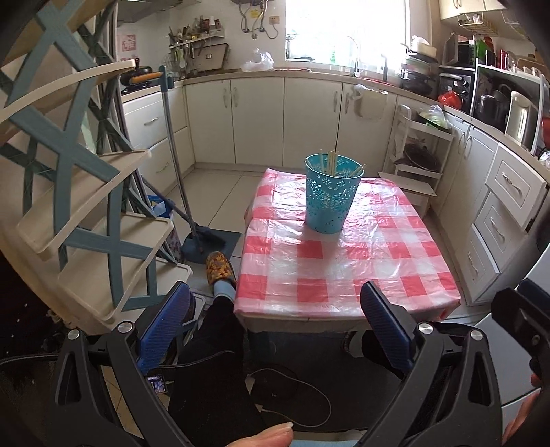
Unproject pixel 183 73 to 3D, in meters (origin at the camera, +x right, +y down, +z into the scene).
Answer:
(-0.840, -1.396, 1.461)

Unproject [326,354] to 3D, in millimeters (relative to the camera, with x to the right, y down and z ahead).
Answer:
(191, 475, 647)

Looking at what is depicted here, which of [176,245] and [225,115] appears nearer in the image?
[176,245]

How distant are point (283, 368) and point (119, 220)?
0.665 metres

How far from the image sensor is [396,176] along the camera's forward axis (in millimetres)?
1130

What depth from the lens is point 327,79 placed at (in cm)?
108.1

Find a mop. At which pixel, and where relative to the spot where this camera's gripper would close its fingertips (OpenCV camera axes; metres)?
[182, 192], offset (-0.327, -0.147, 0.571)

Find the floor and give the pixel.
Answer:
[127,417]

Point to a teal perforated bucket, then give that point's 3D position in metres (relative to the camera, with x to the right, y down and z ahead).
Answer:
(329,196), at (0.117, -0.058, 0.431)

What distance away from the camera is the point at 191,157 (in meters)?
1.607

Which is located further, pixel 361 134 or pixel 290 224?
pixel 361 134

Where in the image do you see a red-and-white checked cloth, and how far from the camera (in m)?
(343, 261), 0.442 m

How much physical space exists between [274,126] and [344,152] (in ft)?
1.719

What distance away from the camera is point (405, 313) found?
0.250 ft

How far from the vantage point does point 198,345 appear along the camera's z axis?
0.384m

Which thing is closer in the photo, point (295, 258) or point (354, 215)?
point (295, 258)

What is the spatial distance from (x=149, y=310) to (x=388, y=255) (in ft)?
1.632

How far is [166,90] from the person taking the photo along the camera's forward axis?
0.467 metres

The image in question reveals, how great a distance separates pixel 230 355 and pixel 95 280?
31.6 cm

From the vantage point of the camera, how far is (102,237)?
22.7 cm

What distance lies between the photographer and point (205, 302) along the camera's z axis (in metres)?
0.633
